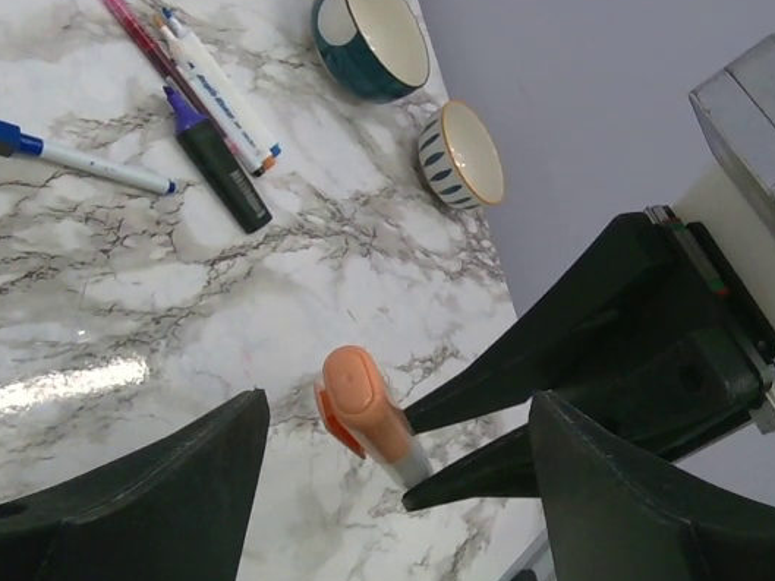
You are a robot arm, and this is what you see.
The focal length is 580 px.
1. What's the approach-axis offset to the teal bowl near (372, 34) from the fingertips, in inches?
16 inches
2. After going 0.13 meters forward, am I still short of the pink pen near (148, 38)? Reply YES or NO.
YES
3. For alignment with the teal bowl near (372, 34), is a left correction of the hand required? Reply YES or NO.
YES
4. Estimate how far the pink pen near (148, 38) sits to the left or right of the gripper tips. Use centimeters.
left: 16 centimeters
